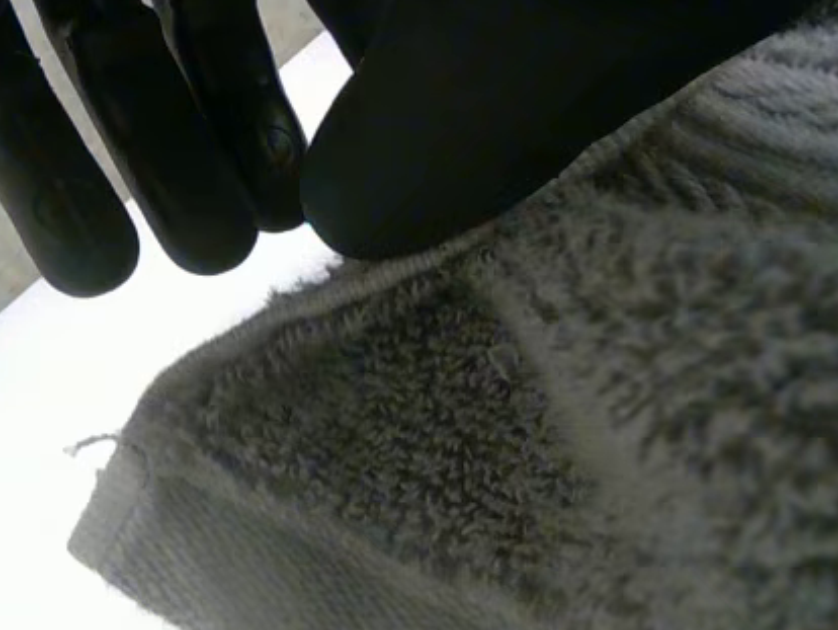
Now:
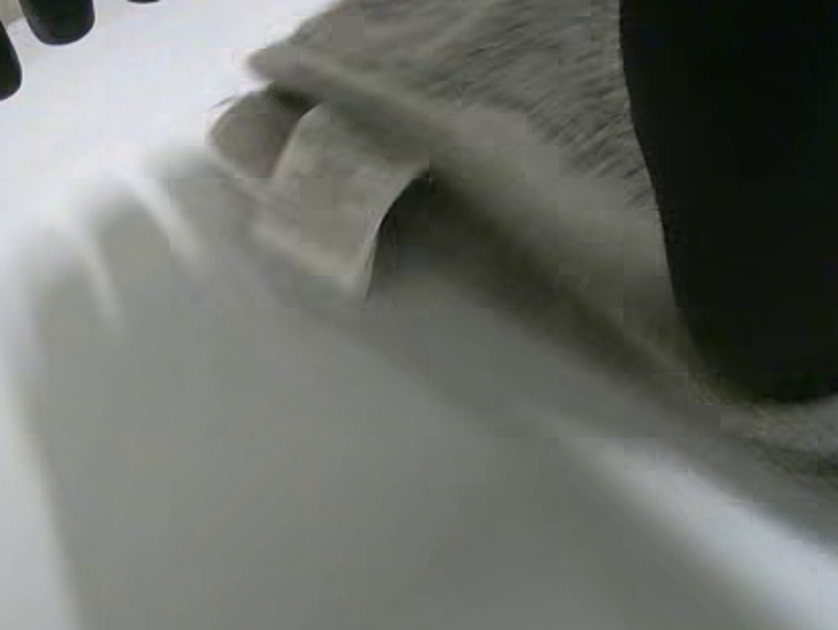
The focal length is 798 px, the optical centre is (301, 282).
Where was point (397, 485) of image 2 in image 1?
out of view
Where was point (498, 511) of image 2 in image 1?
out of view
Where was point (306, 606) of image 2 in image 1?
out of view
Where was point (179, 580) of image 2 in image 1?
out of view
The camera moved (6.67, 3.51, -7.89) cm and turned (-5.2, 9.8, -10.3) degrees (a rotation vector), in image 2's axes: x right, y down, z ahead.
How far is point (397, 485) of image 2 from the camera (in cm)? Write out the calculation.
Match in image 1: out of view, so can't triangulate
Depth by eye ≈ 24.7 cm
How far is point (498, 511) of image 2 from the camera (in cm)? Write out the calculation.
Match in image 1: out of view, so can't triangulate
Depth by eye ≈ 23.4 cm
